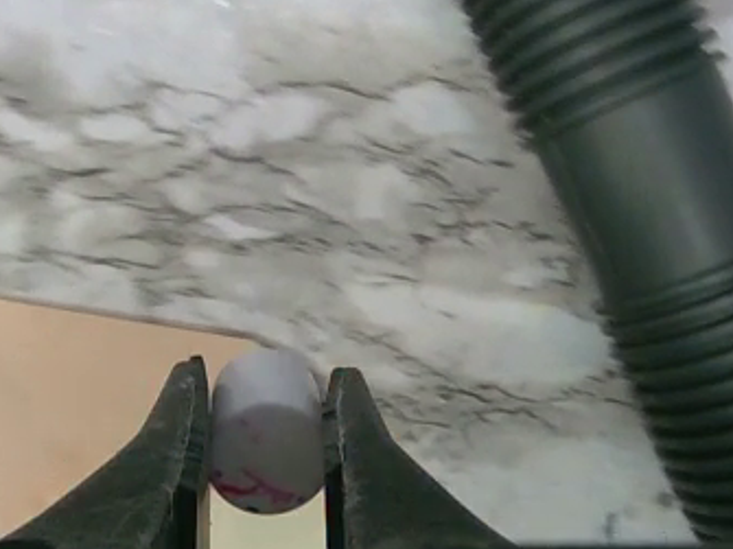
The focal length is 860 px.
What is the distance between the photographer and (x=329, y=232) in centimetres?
24.6

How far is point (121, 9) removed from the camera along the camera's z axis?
25.1 centimetres

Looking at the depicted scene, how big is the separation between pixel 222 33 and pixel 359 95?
45 millimetres

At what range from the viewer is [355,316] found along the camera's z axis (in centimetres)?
24.8

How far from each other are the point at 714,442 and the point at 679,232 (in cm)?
4.3

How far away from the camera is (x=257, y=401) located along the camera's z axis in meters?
0.132

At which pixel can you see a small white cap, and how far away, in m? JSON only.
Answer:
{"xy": [265, 429], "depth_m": 0.131}

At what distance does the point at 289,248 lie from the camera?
25.0 cm

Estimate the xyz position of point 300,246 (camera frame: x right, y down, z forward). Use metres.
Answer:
(-0.019, -0.008, 0.249)

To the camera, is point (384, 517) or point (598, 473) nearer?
point (384, 517)

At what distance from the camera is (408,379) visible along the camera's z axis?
0.811 ft

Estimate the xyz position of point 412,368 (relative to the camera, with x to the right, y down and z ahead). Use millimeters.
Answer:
(13, 27, 246)

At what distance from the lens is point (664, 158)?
6.79 inches

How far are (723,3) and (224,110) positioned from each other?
13.4 cm

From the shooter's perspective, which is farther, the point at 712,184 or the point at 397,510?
the point at 712,184

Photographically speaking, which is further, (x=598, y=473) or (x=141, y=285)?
(x=141, y=285)

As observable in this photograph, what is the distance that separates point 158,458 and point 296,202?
15.2 centimetres

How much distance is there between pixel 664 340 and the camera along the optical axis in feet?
0.581
